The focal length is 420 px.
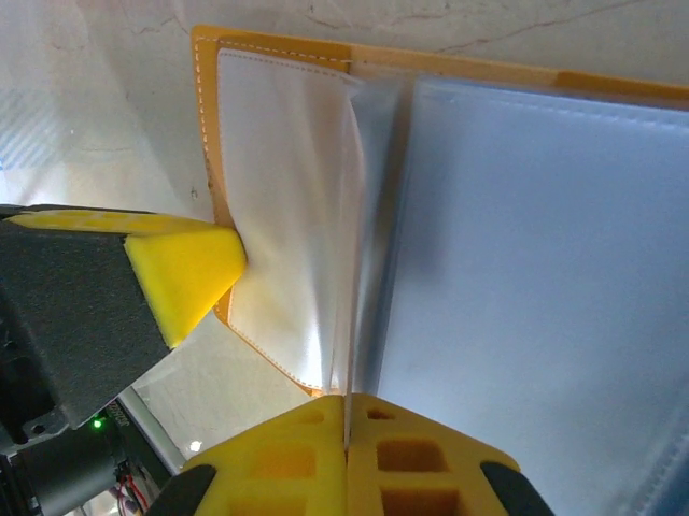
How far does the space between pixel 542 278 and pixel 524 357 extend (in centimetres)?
1.8

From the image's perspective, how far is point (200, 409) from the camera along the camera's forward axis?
218mm

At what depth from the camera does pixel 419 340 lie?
0.337 ft

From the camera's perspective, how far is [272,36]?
112mm

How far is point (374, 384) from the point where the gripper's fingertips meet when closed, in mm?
27

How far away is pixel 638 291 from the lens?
0.07 m

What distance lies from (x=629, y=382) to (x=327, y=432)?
54 mm

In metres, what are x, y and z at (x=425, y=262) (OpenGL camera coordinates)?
(0.019, -0.001, -0.095)

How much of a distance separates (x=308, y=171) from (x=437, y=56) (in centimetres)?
4.2

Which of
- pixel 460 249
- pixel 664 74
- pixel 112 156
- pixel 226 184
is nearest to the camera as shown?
pixel 664 74

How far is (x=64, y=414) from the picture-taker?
0.373 feet

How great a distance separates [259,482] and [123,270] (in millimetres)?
74

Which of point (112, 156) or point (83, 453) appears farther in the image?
point (83, 453)

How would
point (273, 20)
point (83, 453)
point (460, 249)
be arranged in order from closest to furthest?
point (460, 249), point (273, 20), point (83, 453)

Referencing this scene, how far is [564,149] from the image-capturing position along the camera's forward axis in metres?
0.07

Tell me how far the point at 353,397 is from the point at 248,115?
8.1 cm

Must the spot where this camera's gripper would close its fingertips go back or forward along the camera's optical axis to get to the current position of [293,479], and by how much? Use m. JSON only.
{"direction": "back", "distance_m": 0.033}

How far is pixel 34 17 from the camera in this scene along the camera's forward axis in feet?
0.78

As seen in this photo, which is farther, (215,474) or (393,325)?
(393,325)

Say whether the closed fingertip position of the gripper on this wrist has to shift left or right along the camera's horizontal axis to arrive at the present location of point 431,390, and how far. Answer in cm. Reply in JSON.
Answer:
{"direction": "right", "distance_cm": 2.1}

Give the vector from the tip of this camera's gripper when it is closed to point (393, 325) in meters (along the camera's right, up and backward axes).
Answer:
(0.012, 0.018, -0.014)

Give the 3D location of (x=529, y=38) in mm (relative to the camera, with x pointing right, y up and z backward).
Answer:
(32, 38, -71)

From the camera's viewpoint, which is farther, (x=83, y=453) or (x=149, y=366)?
(x=83, y=453)

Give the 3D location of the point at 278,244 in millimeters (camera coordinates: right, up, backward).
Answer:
(-18, 4, -127)

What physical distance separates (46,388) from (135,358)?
0.02 metres

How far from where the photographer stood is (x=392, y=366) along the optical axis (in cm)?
11.2

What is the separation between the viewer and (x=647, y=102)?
0.06 meters
